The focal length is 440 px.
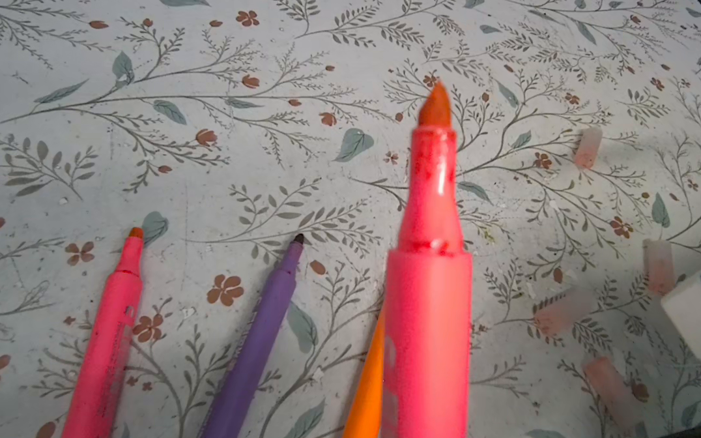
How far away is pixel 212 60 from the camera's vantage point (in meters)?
0.31

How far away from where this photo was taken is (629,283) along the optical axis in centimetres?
28.2

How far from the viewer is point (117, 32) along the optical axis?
30.6 cm

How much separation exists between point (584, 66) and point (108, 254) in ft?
1.36

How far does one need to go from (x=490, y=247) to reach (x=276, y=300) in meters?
0.14

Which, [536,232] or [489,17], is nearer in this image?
[536,232]

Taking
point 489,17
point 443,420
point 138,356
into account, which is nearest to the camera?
point 443,420

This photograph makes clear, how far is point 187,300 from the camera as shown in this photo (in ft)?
0.75

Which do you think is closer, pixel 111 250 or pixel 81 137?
pixel 111 250

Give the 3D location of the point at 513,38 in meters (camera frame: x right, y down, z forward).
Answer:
(0.156, -0.159, 0.398)

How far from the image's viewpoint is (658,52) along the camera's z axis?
0.45m

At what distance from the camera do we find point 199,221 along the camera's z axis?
25.1cm

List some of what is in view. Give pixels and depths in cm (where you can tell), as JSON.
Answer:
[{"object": "pink-red pen", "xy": [428, 319]}, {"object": "floral table", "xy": [195, 34], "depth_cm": 31.9}, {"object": "purple pen", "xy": [242, 373], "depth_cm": 20.3}]

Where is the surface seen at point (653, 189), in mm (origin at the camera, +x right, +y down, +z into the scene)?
(254, -23, 334)

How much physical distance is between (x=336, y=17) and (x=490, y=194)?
0.603 feet

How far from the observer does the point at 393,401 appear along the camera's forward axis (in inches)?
2.64

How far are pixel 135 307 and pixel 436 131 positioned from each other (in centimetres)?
19.2

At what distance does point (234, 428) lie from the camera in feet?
0.64
